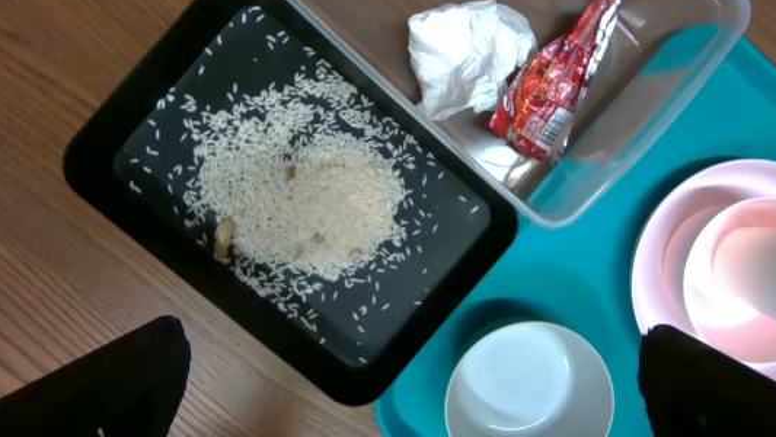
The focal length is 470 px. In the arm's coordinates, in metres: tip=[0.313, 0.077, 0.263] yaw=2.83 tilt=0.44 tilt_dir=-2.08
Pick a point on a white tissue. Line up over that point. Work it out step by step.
White tissue: at (470, 38)
Going straight down, the gripper lands at: (384, 211)
Offset right in the picture ~ 0.054 m
Offset up in the picture ~ 0.119 m
Picture right, in the arm's axes = (cos(yaw), sin(yaw)) = (cos(2.83), sin(2.83)) = (-0.952, 0.307)
Picture up, in the arm's axes = (-sin(yaw), cos(yaw)) = (-0.307, -0.952)
Move = offset right * picture right + offset up * picture up = 0.054 * (-0.952, 0.307) + 0.119 * (-0.307, -0.952) = (-0.088, -0.097) m
Goal = tip + move = (0.313, 0.077) + (-0.088, -0.097) = (0.225, -0.020) m
Distance to move = sqrt((-0.088)**2 + (-0.097)**2) = 0.131 m
Lined up already (within 0.02 m)? 0.131 >= 0.02, so no
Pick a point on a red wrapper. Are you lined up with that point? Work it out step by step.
Red wrapper: at (533, 118)
Going straight down, the gripper lands at: (384, 211)
Offset right in the picture ~ 0.101 m
Offset up in the picture ~ 0.068 m
Picture right, in the arm's axes = (cos(yaw), sin(yaw)) = (cos(2.83), sin(2.83)) = (-0.952, 0.307)
Picture up, in the arm's axes = (-sin(yaw), cos(yaw)) = (-0.307, -0.952)
Move = offset right * picture right + offset up * picture up = 0.101 * (-0.952, 0.307) + 0.068 * (-0.307, -0.952) = (-0.117, -0.034) m
Goal = tip + move = (0.313, 0.077) + (-0.117, -0.034) = (0.196, 0.043) m
Distance to move = sqrt((-0.117)**2 + (-0.034)**2) = 0.122 m
Lined up (within 0.02 m)? 0.122 >= 0.02, so no
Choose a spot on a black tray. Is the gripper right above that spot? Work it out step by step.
Black tray: at (351, 364)
Going straight down, the gripper lands at: (384, 211)
Offset right in the picture ~ -0.026 m
Offset up in the picture ~ -0.120 m
Picture right, in the arm's axes = (cos(yaw), sin(yaw)) = (cos(2.83), sin(2.83)) = (-0.952, 0.307)
Picture up, in the arm's axes = (-sin(yaw), cos(yaw)) = (-0.307, -0.952)
Move = offset right * picture right + offset up * picture up = -0.026 * (-0.952, 0.307) + (-0.120) * (-0.307, -0.952) = (0.062, 0.106) m
Goal = tip + move = (0.313, 0.077) + (0.062, 0.106) = (0.375, 0.183) m
Distance to move = sqrt(0.062**2 + 0.106**2) = 0.123 m
Lined up (within 0.02 m)? 0.123 >= 0.02, so no
